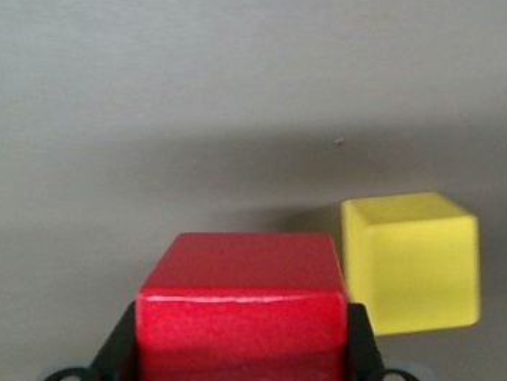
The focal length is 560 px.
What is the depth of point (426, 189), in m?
0.28
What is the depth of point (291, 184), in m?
0.28
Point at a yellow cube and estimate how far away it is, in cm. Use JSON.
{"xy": [411, 248], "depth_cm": 23.0}
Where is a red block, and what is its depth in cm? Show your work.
Position in the image: (239, 310)
Edges: (138, 346), (344, 346)
Size in the image = 344 - 138 = 206 px
True size: about 4.9 cm
Distance = focal length * true size / size in the image = 560 * 4.9 / 206 = 13.3 cm
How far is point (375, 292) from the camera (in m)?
0.23
